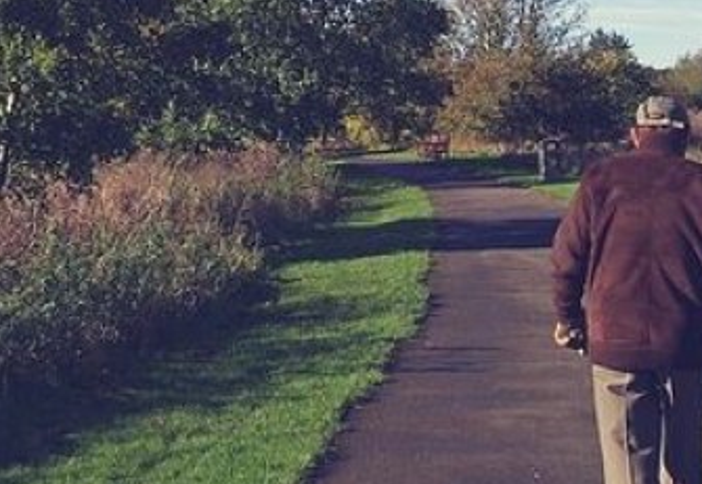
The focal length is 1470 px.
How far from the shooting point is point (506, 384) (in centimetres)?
1130

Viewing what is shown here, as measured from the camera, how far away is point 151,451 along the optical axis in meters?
9.12

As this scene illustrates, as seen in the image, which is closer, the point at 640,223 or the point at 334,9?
the point at 640,223

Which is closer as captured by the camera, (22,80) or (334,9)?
(22,80)

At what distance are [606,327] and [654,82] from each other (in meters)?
44.9

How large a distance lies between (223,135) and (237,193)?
9.13 metres

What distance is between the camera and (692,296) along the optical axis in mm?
5893

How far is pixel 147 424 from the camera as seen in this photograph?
994 centimetres

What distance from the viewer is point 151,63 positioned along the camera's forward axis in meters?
21.5

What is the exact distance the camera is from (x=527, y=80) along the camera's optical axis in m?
41.0

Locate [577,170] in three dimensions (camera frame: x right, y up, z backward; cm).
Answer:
(656, 209, -4302)

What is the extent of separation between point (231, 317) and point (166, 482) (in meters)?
6.54

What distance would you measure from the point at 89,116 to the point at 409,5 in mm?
21263

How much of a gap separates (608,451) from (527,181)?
34113 millimetres

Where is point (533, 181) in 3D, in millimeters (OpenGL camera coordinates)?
(4883, 1650, -39721)

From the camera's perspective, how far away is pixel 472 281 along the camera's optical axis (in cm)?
1792

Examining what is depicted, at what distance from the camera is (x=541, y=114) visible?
40907mm

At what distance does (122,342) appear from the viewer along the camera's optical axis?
12.4 m

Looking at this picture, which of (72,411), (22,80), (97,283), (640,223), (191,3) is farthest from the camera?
(191,3)

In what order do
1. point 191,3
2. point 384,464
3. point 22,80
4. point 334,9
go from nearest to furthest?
point 384,464
point 22,80
point 191,3
point 334,9

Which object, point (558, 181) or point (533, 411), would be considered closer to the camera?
point (533, 411)

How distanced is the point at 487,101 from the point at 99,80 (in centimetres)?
2262

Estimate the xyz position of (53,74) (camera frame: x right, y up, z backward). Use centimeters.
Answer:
(-408, 229, -1983)
